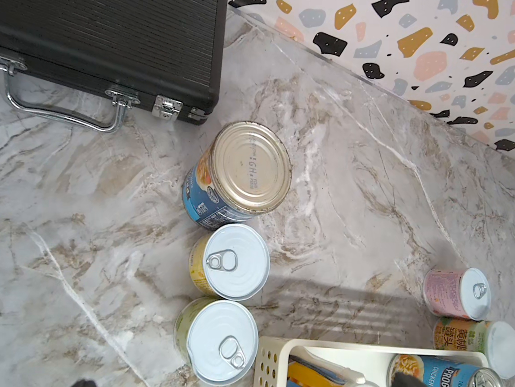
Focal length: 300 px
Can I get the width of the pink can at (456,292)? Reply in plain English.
The physical width of the pink can at (456,292) comes out to 6.7 centimeters.
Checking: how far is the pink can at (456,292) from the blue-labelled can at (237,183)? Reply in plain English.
The 3D distance between the pink can at (456,292) and the blue-labelled can at (237,183) comes to 39.8 centimeters.
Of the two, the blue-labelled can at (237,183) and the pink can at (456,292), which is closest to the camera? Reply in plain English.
Comparing how far the blue-labelled can at (237,183) and the pink can at (456,292) are from the camera, the nearer is the blue-labelled can.
